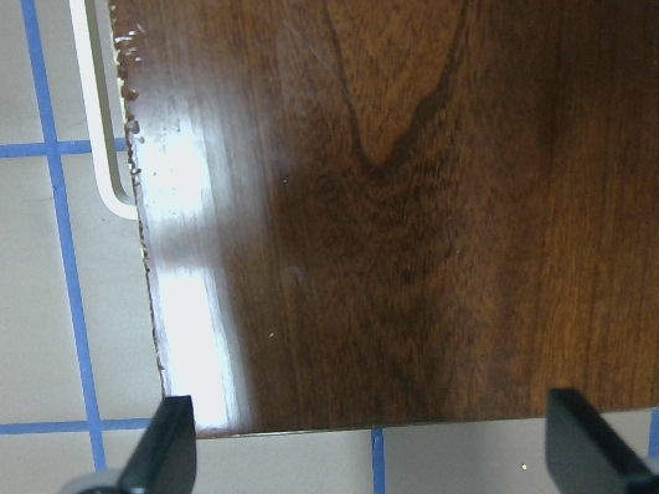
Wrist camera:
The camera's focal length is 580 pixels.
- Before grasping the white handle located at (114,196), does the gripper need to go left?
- yes
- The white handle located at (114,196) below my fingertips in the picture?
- no
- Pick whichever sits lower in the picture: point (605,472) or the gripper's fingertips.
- point (605,472)
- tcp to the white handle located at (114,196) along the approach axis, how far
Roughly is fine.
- ~5 inches
